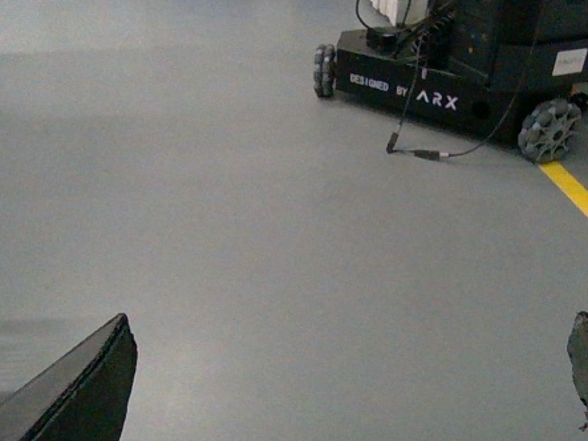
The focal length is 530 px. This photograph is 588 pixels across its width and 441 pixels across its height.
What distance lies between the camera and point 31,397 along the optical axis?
78 mm

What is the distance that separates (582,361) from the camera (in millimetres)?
95

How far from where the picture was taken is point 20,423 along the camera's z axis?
0.073m

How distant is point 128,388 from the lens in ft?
0.324
